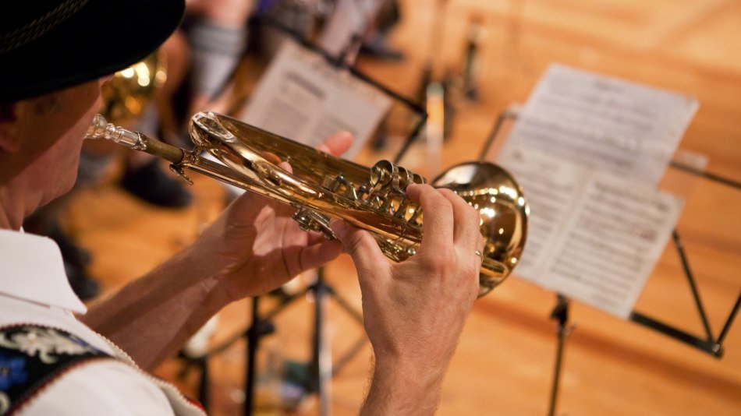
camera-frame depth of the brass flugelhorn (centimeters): 94.7
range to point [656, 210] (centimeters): 109.9
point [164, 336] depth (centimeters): 98.6
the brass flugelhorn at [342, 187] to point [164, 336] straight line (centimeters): 22.2
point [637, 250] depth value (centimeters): 110.4
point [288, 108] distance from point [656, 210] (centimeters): 43.9
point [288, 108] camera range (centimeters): 124.5
